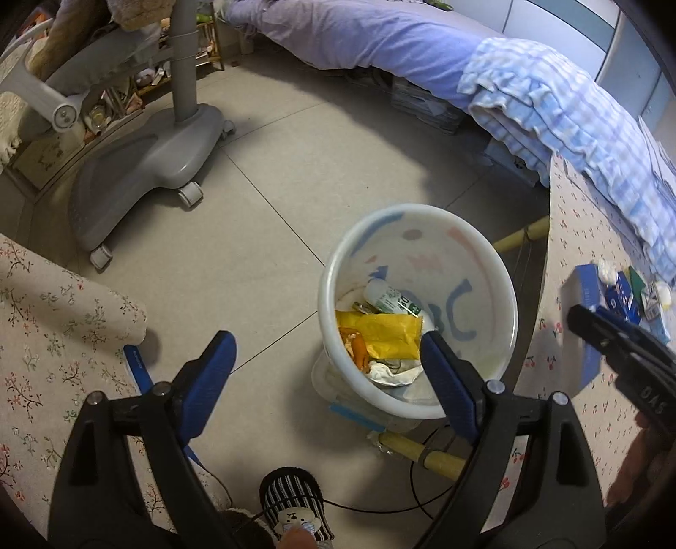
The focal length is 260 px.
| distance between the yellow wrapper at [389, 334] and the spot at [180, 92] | 76.6 cm |
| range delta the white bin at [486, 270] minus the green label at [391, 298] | -10.3 cm |
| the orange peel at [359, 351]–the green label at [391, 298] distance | 8.1 cm |
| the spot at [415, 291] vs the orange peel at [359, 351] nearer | the orange peel at [359, 351] |
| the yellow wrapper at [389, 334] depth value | 29.6 cm |
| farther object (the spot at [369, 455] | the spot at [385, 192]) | the spot at [385, 192] |
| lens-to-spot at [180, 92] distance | 51.1 cm |
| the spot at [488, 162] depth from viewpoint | 72.7 cm |
